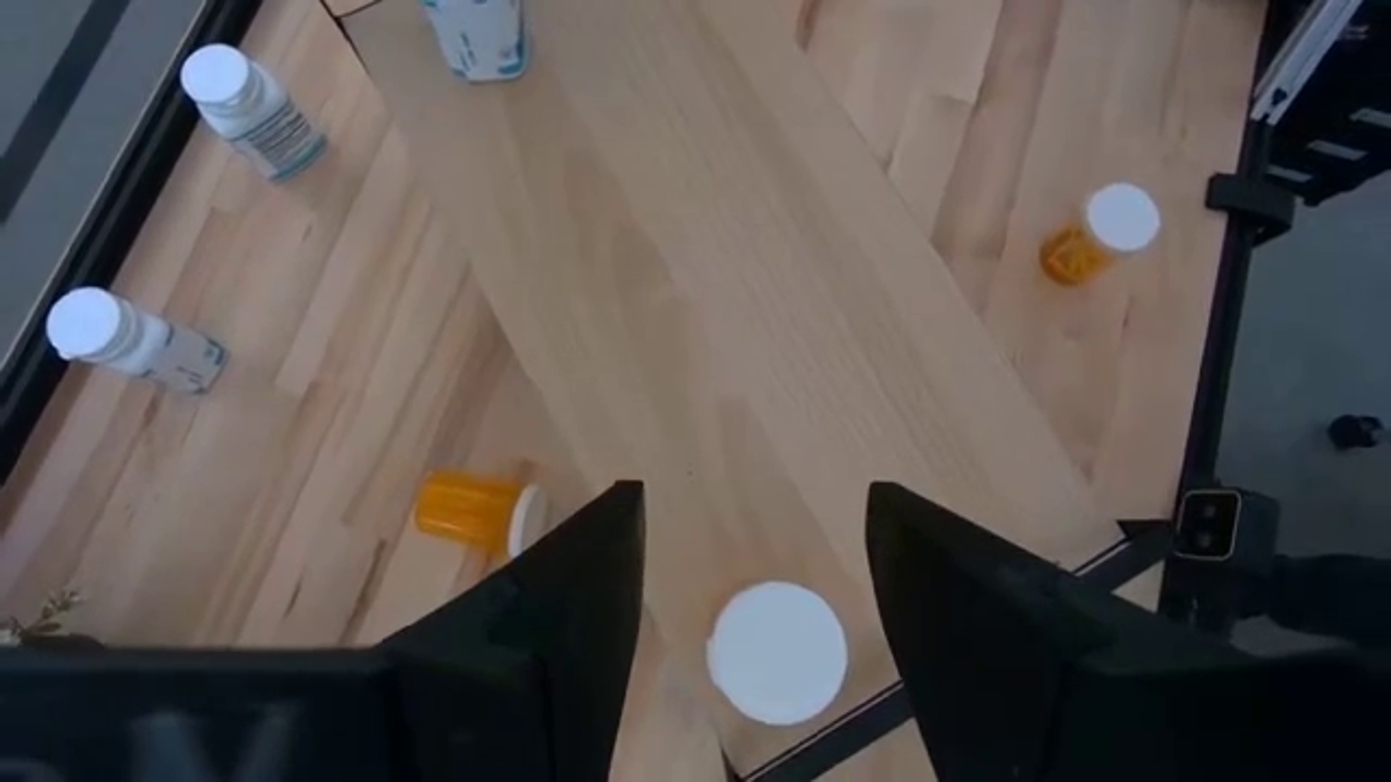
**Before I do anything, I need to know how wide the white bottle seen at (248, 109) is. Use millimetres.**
It's about 46 millimetres across.

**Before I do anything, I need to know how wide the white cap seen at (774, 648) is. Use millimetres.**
It's about 45 millimetres across.

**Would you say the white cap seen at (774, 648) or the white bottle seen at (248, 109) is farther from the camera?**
The white bottle, I'd say.

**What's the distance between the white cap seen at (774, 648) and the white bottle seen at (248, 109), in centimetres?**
I'd say 44.3 centimetres.

